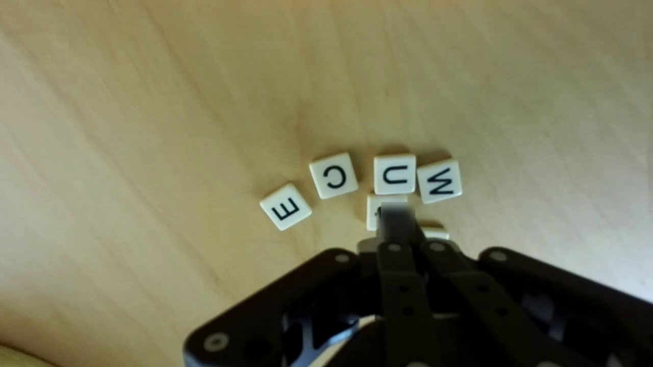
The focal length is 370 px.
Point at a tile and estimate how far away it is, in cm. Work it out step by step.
Location: (332, 169)
Endpoints: (314, 182), (353, 170)
Size in the image = √((353 − 314)² + (182 − 170)²) = 41 px
Actual size ≈ 1.9 cm
Depth = focal length × actual size ÷ size in the image = 370 × 1.9 ÷ 41 = 17.1 cm
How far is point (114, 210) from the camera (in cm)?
17.8
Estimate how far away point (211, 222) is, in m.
0.182
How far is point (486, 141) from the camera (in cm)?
16.9
